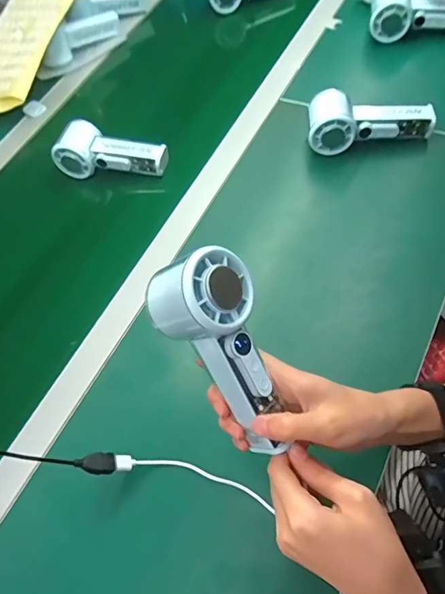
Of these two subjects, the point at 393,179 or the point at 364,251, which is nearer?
the point at 364,251

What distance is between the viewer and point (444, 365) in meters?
0.705

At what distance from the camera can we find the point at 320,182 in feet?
1.915

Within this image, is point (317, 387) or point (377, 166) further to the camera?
point (377, 166)

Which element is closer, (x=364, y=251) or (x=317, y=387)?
(x=317, y=387)

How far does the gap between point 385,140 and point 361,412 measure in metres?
0.406

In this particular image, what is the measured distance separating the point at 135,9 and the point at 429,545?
0.969m

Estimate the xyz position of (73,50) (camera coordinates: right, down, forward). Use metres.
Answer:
(-0.274, -0.455, 0.821)

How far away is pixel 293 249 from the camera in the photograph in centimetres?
51.9

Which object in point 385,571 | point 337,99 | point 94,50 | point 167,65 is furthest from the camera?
point 167,65

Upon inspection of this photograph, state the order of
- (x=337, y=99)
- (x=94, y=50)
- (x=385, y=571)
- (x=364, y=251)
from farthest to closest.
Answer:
(x=94, y=50) → (x=337, y=99) → (x=364, y=251) → (x=385, y=571)

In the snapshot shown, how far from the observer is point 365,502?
271 millimetres

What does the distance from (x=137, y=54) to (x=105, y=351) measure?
0.769m

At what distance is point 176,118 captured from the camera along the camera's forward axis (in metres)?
1.058

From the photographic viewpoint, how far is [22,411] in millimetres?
765

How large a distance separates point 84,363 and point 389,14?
646 mm

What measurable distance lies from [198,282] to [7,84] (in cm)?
64.2

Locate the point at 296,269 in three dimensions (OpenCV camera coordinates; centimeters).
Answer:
(8.7, -3.2, 50.6)

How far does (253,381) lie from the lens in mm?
296

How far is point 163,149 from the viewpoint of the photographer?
0.606 metres

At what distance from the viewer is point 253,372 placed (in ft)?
0.970

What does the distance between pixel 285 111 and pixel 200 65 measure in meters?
0.393

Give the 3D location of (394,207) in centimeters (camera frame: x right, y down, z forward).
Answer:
(21.2, -11.0, 54.1)
